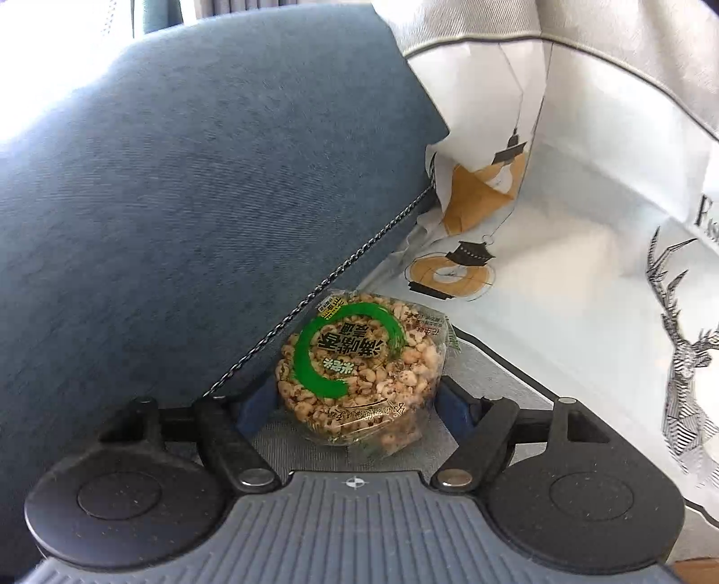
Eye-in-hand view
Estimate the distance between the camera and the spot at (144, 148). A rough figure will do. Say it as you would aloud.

Eighty-one millimetres.

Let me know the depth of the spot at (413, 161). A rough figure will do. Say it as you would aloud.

One hundred ninety millimetres.

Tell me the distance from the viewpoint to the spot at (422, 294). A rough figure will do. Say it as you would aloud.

Two hundred twenty millimetres.

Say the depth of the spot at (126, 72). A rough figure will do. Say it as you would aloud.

Seventy-seven millimetres.

